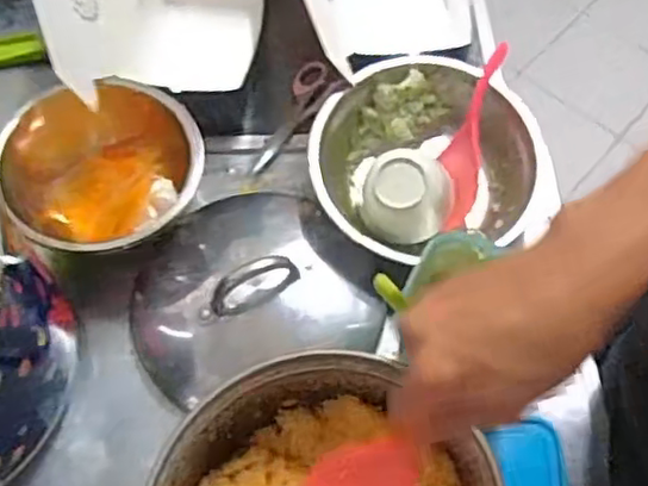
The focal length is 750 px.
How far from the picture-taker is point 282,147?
2.505 feet

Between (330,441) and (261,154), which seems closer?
(330,441)

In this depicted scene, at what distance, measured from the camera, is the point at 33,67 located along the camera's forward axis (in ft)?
2.676

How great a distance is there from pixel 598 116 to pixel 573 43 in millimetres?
257

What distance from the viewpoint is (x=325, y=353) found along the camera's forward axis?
1.754 feet

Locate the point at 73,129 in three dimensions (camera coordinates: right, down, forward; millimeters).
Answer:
(-235, -107, 737)

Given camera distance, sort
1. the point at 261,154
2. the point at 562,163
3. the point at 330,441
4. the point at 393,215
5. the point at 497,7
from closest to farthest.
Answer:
the point at 330,441 → the point at 393,215 → the point at 261,154 → the point at 562,163 → the point at 497,7

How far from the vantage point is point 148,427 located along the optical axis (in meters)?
0.661

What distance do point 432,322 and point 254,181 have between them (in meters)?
0.428

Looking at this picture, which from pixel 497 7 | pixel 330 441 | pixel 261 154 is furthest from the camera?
pixel 497 7

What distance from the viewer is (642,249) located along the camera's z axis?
0.328m

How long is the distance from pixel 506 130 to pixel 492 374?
43.2 cm

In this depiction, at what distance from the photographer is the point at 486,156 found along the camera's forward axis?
2.386 ft

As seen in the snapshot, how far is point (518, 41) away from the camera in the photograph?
234.6cm

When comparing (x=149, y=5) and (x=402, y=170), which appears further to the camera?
(x=149, y=5)

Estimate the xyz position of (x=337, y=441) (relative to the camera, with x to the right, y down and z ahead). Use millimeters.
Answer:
(12, 166, 624)

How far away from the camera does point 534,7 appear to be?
93.22 inches

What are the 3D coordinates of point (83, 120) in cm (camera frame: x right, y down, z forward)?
(-22.5, -11.5, 73.6)

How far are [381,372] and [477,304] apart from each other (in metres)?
0.194

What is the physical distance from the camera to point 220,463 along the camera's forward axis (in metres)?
0.592

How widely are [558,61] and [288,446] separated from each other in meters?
1.563

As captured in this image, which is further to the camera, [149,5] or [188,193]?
[149,5]

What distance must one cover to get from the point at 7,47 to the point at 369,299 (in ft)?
1.505
